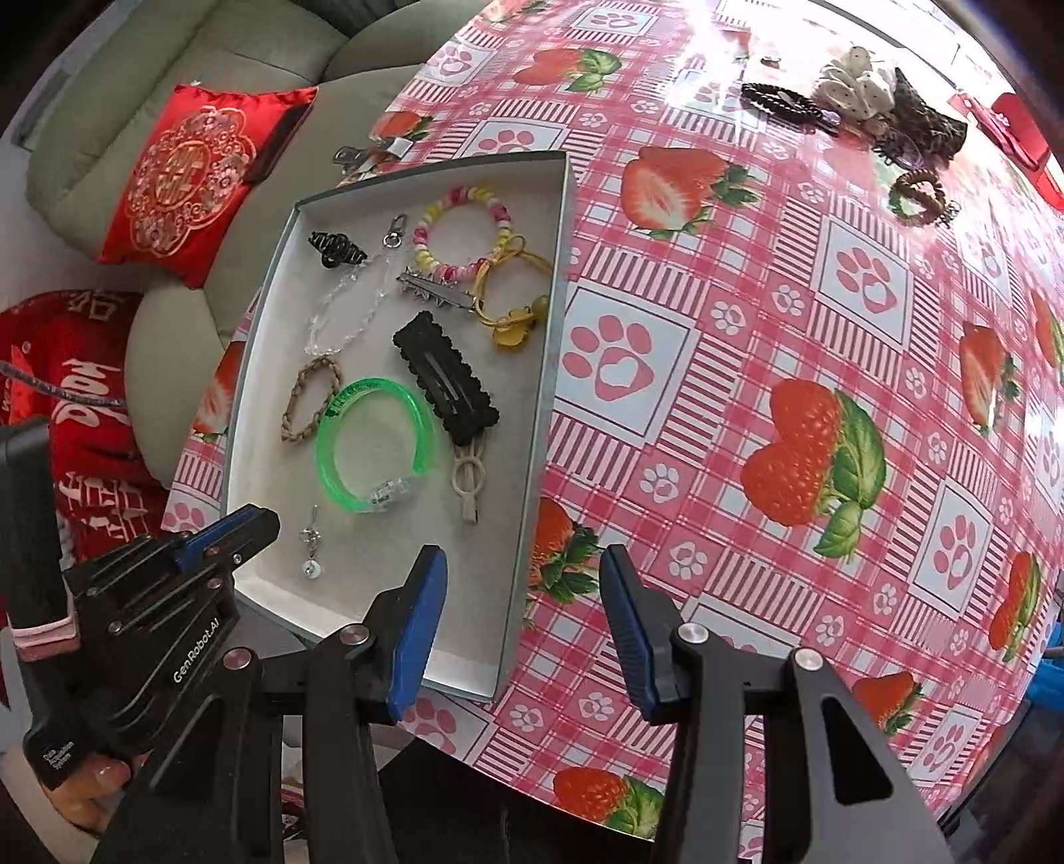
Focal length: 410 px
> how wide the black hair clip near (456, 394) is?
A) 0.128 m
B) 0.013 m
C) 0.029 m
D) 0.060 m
C
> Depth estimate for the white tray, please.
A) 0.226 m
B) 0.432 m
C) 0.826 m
A
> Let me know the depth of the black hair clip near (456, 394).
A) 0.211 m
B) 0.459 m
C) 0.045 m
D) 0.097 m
A
